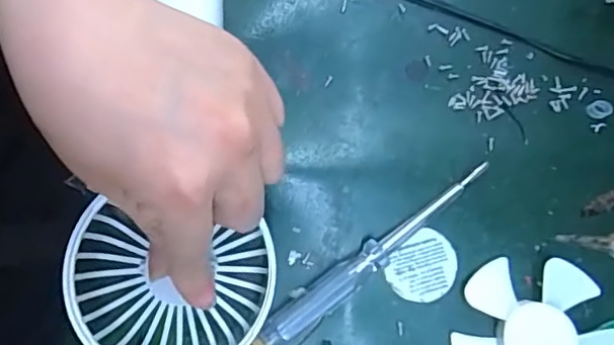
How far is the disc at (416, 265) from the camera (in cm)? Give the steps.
Endpoints: (392, 292), (450, 243)
Actual size: about 3.6 cm
Size in the image = sqrt((450 - 392)^2 + (292 - 243)^2) = 76 px
Focal length: about 580 px
Depth = focal length * actual size / size in the image = 580 * 3.6 / 76 = 27.5 cm
